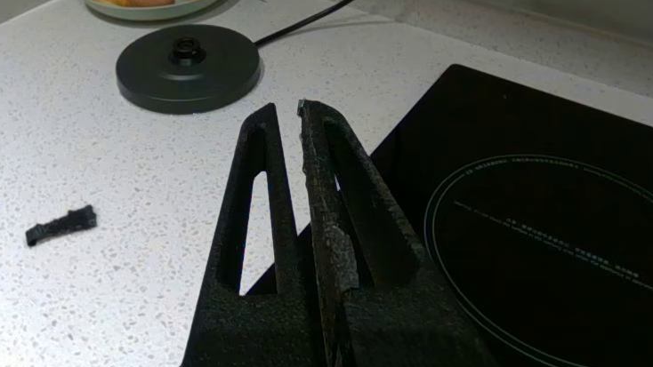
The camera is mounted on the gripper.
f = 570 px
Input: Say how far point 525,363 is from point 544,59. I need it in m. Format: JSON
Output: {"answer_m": 0.336}
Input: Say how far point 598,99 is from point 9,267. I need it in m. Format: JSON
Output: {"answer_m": 0.512}
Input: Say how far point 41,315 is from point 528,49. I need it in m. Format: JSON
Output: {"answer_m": 0.497}
